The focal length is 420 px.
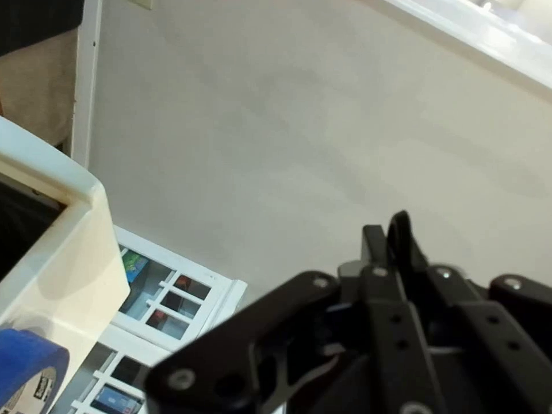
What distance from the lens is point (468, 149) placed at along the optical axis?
1550mm

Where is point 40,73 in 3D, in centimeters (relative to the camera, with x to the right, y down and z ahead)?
(-96.6, -55.2, 182.5)

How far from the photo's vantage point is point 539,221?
160.6cm

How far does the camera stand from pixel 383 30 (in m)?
1.43

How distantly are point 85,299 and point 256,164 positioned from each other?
5.110 feet

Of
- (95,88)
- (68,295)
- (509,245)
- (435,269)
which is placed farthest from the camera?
(95,88)

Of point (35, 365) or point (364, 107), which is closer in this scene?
point (35, 365)

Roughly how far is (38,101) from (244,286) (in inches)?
50.22

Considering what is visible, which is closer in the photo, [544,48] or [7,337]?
[7,337]

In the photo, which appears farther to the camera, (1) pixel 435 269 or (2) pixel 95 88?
(2) pixel 95 88

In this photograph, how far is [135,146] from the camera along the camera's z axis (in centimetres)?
206.6

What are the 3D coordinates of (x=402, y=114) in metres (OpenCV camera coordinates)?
(0.476, -0.349, 1.559)

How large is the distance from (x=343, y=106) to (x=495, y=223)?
79.3cm

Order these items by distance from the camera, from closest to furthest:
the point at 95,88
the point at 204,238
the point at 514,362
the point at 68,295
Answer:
the point at 514,362 → the point at 68,295 → the point at 95,88 → the point at 204,238

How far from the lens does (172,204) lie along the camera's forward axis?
219.1cm

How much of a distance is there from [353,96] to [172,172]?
96.7cm

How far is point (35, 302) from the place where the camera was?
10.97 inches

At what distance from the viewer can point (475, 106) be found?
1.46m

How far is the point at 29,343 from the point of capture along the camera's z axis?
0.833ft

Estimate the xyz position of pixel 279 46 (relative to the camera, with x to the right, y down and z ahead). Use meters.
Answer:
(0.014, -0.601, 1.582)

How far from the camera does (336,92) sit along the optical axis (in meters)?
1.59

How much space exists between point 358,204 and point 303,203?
250mm

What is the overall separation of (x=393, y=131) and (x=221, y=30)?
763mm
